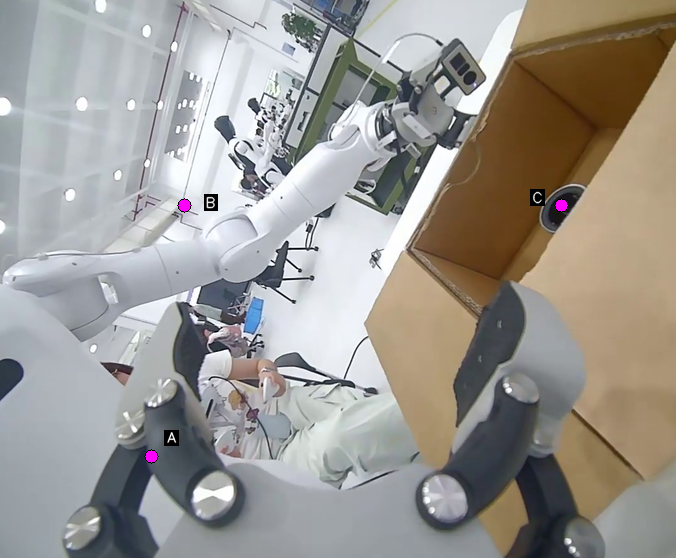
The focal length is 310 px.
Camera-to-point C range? 303 millimeters
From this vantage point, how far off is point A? 64 millimeters
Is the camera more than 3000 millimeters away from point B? yes
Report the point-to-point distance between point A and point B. 6449 millimeters
